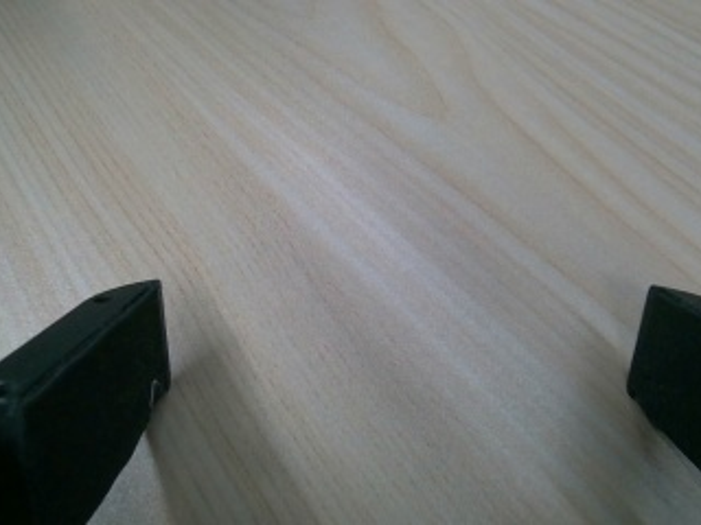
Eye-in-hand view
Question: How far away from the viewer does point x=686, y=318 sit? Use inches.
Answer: 2.9 in or so.

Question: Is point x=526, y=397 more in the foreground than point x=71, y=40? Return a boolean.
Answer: True

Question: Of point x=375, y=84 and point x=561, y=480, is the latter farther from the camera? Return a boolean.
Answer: False

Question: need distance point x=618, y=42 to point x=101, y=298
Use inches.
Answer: Roughly 6.1 in.

